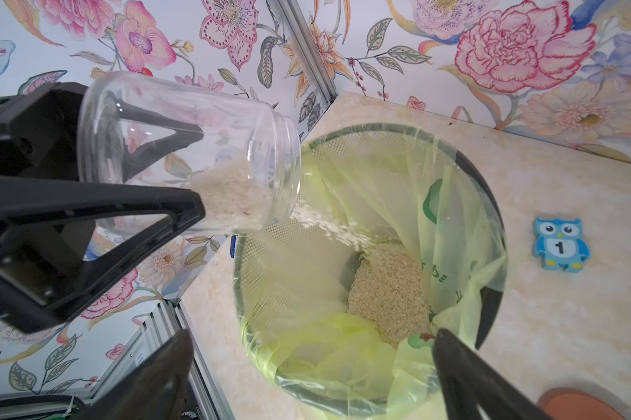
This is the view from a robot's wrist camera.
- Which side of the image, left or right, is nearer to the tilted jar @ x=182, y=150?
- left
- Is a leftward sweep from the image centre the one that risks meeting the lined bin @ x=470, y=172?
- no
